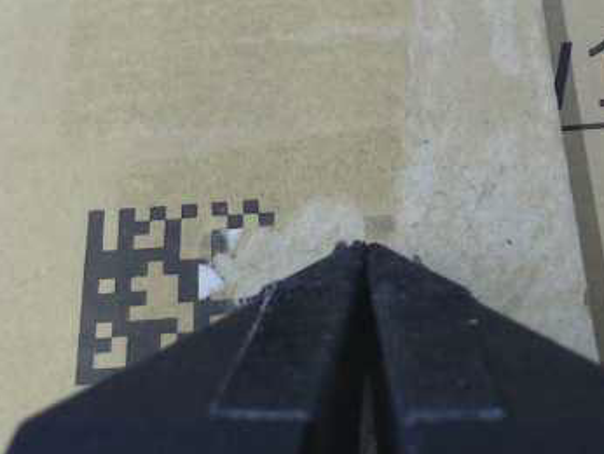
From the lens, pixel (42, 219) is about 172 millimetres away.
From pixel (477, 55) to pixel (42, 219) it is 72 millimetres.
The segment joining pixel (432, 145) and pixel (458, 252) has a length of 19 millimetres.
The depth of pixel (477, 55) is 181 millimetres.
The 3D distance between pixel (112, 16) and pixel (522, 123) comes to 70 millimetres.
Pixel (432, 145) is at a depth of 173 millimetres.
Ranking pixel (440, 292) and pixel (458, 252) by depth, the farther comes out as pixel (458, 252).
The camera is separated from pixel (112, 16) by 190 millimetres.
